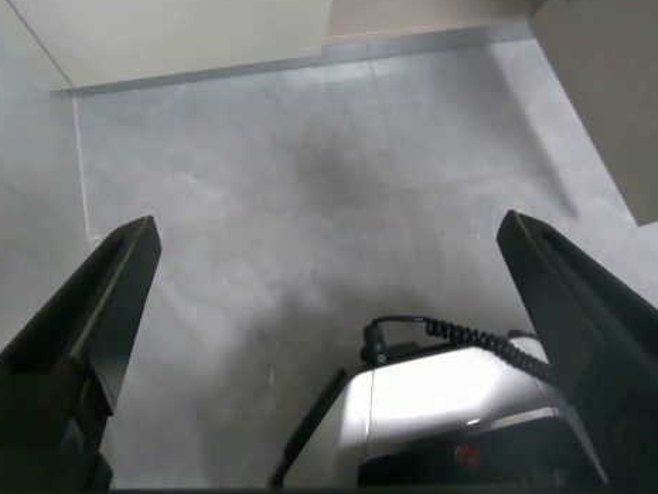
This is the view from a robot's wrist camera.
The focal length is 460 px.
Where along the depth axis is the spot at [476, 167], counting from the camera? approximately 82.3 cm
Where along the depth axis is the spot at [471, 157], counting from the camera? approximately 82.5 cm
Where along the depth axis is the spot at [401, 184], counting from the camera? approximately 79.8 cm
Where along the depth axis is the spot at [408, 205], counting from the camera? approximately 79.5 cm
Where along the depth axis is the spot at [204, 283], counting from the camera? approximately 71.6 cm
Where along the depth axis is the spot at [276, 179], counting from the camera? approximately 75.7 cm
